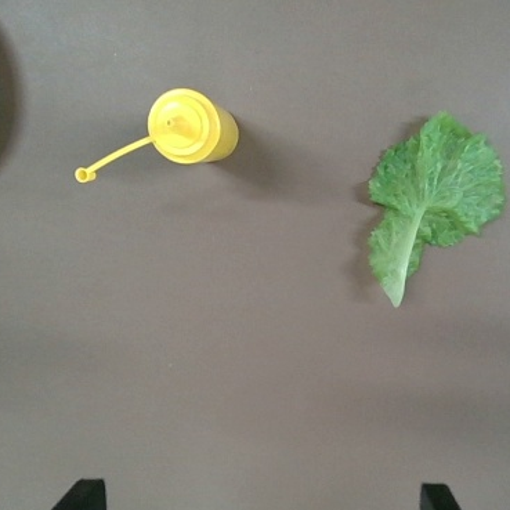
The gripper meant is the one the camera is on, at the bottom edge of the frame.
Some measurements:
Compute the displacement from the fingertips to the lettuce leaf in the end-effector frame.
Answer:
Right by 5.1 inches, up by 4.6 inches and forward by 13.1 inches
